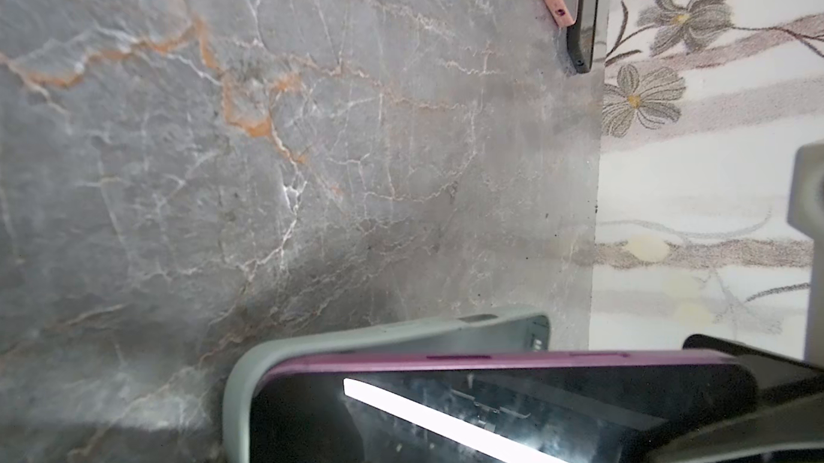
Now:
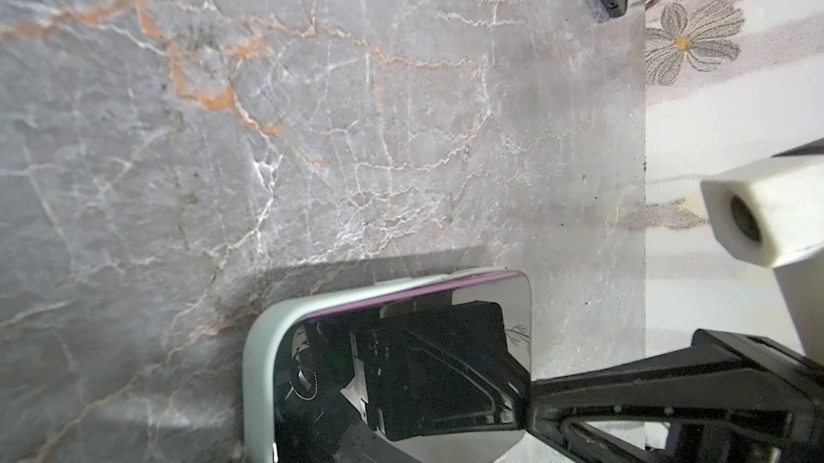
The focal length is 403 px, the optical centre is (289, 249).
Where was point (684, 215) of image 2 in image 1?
[626, 256]
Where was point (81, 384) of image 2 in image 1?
[127, 382]
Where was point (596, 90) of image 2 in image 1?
[561, 137]
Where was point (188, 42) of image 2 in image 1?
[238, 74]
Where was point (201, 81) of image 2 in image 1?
[246, 110]
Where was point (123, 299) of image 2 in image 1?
[168, 305]
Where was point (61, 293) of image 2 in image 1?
[118, 296]
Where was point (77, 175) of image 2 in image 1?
[139, 189]
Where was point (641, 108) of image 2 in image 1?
[596, 156]
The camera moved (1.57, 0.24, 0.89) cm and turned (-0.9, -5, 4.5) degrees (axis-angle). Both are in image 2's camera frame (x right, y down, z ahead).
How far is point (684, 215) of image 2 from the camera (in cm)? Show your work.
Same point in image 1: (626, 256)
Lens distortion: small
Corrected for the turn = (626, 256) rotated by (0.9, 5, -4.5) degrees = (690, 220)
Disparity in x = 690 − 684 = 6 px, too small to triangulate
Depth by eye ≈ 53.7 cm
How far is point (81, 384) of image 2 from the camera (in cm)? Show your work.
Same point in image 1: (127, 382)
Lens distortion: small
Corrected for the turn = (127, 382) rotated by (0.9, 5, -4.5) degrees = (177, 382)
Disparity in x = 177 − 81 = 96 px
Pixels from centre = 177 − 289 = -112 px
Depth = (focal length × move right − pixels from centre × move ahead) ÷ disparity = (403 × 1.57 − (-112) × 0.89) ÷ 96 = (632.71 − (-99.68)) ÷ 96 = 732.39 ÷ 96 = 7.6 cm
